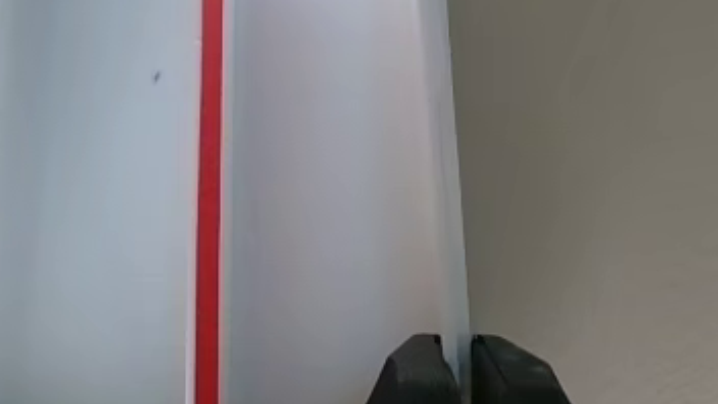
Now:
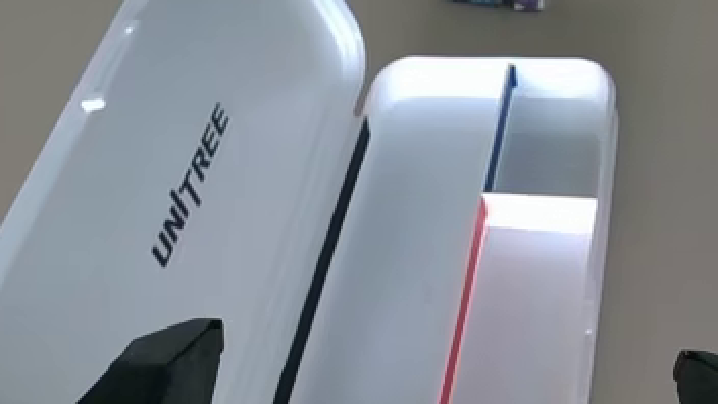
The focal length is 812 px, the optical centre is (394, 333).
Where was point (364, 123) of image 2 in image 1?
out of view
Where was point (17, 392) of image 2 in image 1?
out of view
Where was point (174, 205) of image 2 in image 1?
out of view
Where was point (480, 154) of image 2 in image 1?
out of view
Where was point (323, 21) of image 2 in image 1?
out of view
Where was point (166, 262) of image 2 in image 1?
out of view
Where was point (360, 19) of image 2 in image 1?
out of view
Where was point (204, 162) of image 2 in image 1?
out of view
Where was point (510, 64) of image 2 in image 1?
out of view
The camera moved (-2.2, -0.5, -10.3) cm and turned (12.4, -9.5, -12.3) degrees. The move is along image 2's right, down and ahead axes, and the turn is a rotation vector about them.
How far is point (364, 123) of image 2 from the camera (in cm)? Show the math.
In image 1: out of view, so can't triangulate
Depth ≈ 29.1 cm
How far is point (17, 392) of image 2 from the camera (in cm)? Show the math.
In image 1: out of view, so can't triangulate
Depth ≈ 16.5 cm
